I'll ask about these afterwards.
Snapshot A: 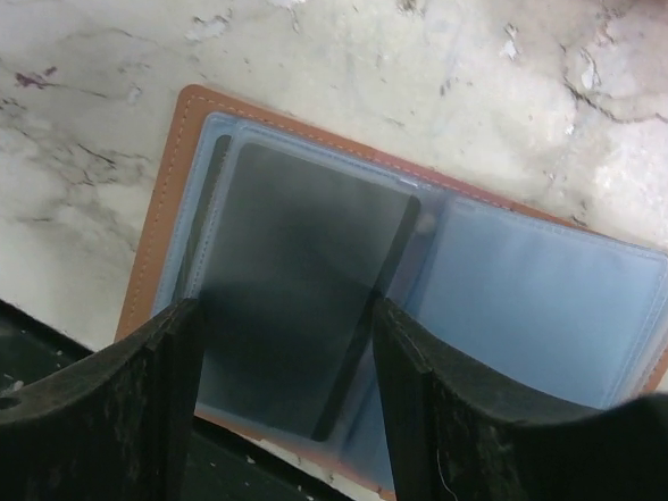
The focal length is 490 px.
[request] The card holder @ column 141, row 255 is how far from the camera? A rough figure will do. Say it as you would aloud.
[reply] one hundred fifty-eight millimetres
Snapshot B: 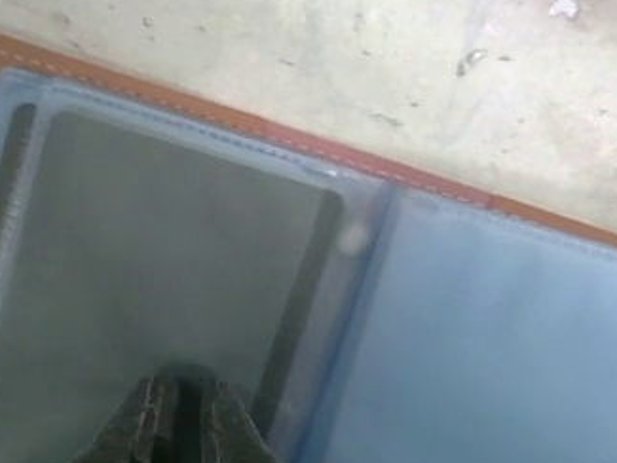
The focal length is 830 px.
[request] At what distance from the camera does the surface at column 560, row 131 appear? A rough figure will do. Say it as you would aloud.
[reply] one hundred fifty-three millimetres
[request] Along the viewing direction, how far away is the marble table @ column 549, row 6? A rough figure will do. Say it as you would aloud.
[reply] one hundred fifty-one millimetres
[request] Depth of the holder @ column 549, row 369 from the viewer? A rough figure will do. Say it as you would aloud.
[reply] one hundred fifty-four millimetres
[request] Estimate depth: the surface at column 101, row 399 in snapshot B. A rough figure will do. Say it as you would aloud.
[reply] one hundred fifty-seven millimetres
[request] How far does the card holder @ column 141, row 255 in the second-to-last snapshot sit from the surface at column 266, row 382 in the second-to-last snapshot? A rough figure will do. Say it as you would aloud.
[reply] fifty-nine millimetres
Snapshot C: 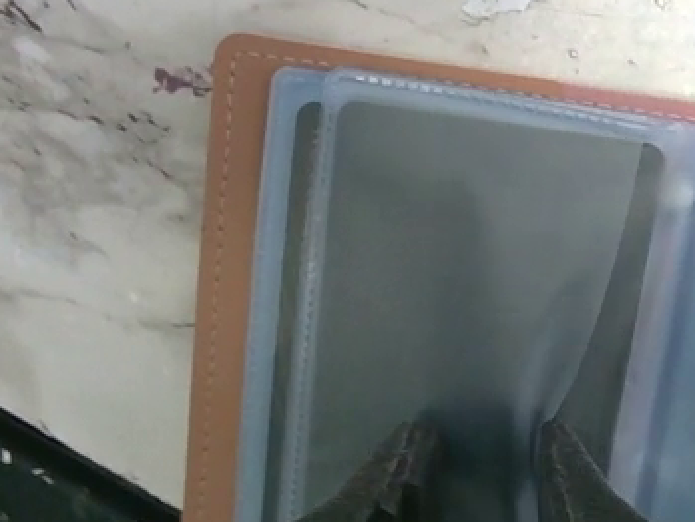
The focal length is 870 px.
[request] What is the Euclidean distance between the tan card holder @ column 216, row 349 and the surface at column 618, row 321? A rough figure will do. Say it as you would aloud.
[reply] seventy-five millimetres
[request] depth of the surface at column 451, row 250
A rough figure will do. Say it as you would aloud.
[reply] one hundred fifty-two millimetres
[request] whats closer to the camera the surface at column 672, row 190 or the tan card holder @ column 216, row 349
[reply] the surface at column 672, row 190
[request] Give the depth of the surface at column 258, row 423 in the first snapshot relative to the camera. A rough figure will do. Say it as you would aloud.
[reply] one hundred sixty-seven millimetres
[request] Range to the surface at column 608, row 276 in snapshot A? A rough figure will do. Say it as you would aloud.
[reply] one hundred forty-five millimetres
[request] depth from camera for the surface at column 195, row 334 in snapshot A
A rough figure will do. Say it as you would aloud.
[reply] one hundred thirty-five millimetres
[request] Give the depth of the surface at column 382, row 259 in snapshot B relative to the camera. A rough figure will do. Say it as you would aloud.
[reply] one hundred fifty-four millimetres
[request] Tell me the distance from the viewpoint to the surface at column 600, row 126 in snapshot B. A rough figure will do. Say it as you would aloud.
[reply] one hundred fifty-three millimetres
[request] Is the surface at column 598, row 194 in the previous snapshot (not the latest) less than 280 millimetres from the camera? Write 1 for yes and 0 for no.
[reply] 1
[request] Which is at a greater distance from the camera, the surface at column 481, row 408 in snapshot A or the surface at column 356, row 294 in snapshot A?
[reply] the surface at column 356, row 294 in snapshot A
